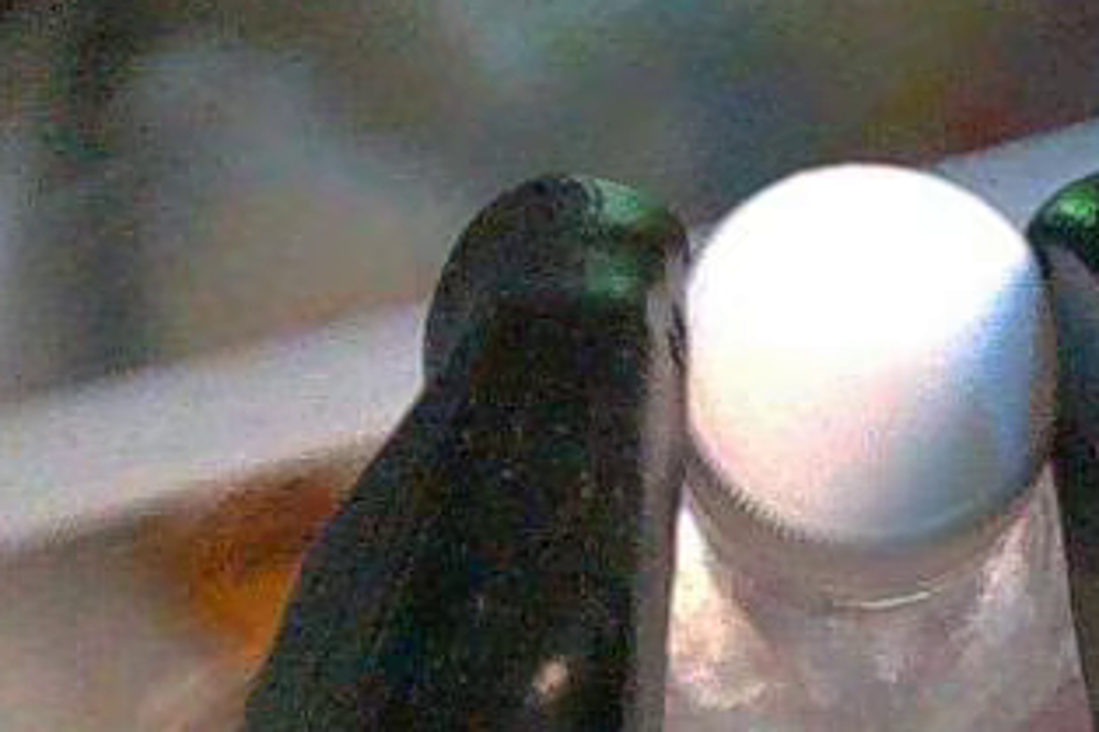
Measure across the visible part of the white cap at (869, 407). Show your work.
Actual size ≈ 2.8 cm
Edge pixels: (869, 166), (869, 597)
Size in pixels = 597 − 166 = 431 px
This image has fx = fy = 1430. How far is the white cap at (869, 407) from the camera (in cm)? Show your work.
Depth = focal length × actual size ÷ size in pixels = 1430 × 2.8 ÷ 431 = 9.3 cm
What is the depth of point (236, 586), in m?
0.432
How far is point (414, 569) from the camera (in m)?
0.062
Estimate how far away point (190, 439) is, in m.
0.334
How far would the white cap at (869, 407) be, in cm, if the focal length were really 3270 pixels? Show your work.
Depth = focal length × actual size ÷ size in pixels = 3270 × 2.8 ÷ 431 = 21.2 cm
